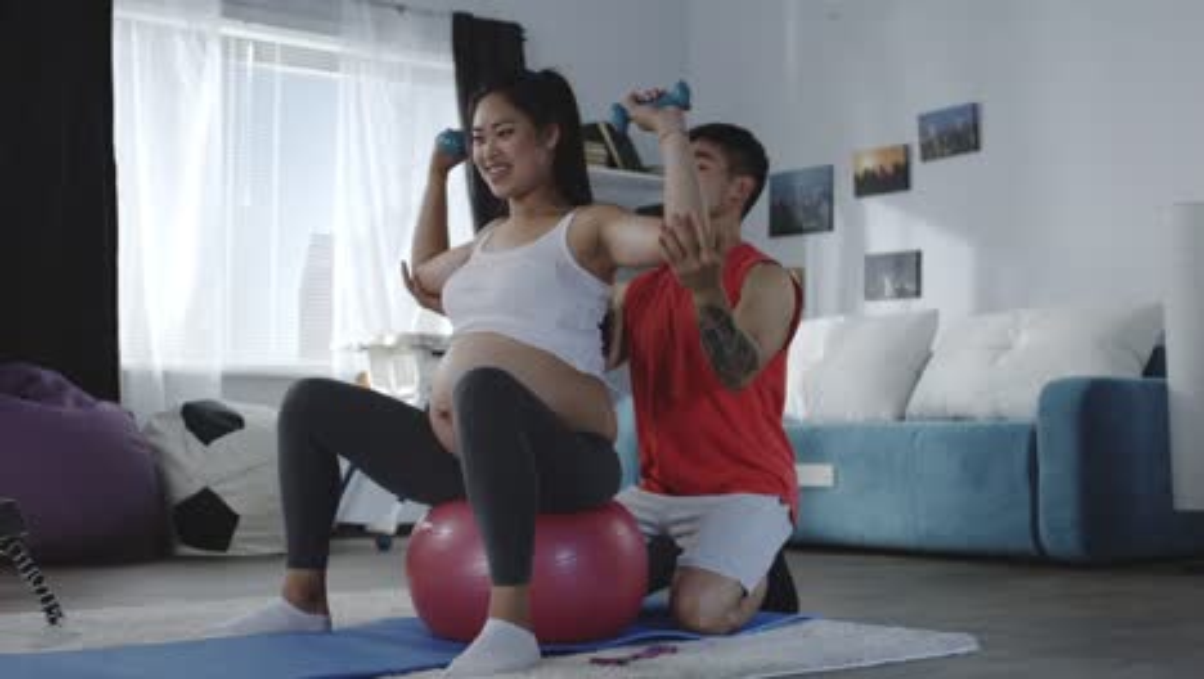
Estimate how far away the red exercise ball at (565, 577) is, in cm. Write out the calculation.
Edge pixels: (406, 571), (648, 571)
True size ≈ 33.5 cm
Size in pixels = 648 - 406 = 242 px
Focal length ≈ 1510 px
Depth = focal length * true size / size in pixels = 1510 * 33.5 / 242 = 209.0 cm
